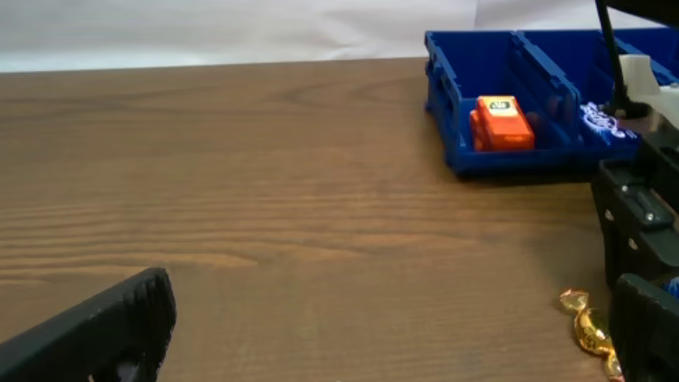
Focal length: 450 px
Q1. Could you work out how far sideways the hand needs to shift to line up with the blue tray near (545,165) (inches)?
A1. right: 4.8

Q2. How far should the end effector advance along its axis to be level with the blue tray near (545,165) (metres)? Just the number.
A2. 0.270

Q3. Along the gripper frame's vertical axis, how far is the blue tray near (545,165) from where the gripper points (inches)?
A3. down: 4.8

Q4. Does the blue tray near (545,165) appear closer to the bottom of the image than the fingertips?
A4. no

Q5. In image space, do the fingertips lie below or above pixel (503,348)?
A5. above

